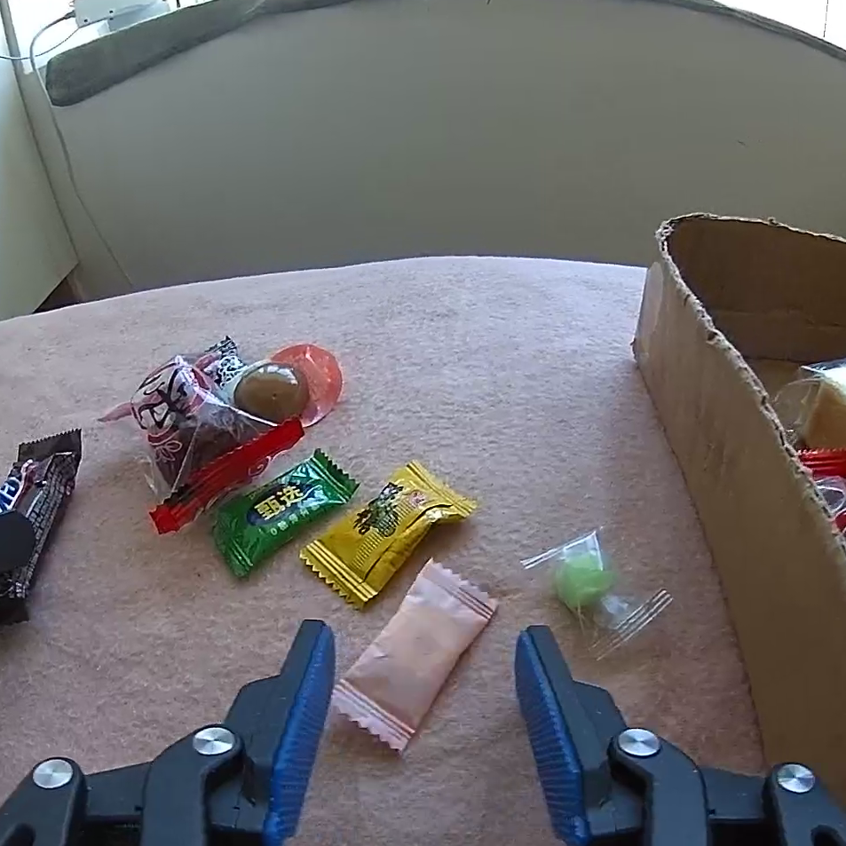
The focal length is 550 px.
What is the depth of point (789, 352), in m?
0.194
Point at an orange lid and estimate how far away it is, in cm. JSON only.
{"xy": [325, 378], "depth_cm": 19.4}
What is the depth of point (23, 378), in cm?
23.3
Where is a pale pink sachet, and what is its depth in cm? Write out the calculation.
Pixel: (416, 659)
Edge pixels: (380, 631), (449, 677)
Size in pixels = sqrt((449 - 380)**2 + (677 - 631)**2) = 83 px
Physical size ~ 2.1 cm
Distance = focal length * physical size / size in pixels = 550 * 2.1 / 83 = 13.9 cm
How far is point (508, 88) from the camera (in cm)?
46.9
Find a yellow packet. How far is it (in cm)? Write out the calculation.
Pixel: (387, 528)
Edge pixels: (326, 584), (442, 483)
Size in pixels = sqrt((442 - 326)**2 + (584 - 483)**2) = 154 px
Physical size ~ 4.5 cm
Distance = focal length * physical size / size in pixels = 550 * 4.5 / 154 = 16.1 cm
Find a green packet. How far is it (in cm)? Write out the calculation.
Pixel: (281, 514)
Edge pixels: (218, 551), (338, 464)
Size in pixels = sqrt((338 - 218)**2 + (551 - 464)**2) = 148 px
Physical size ~ 4.7 cm
Distance = focal length * physical size / size in pixels = 550 * 4.7 / 148 = 17.5 cm
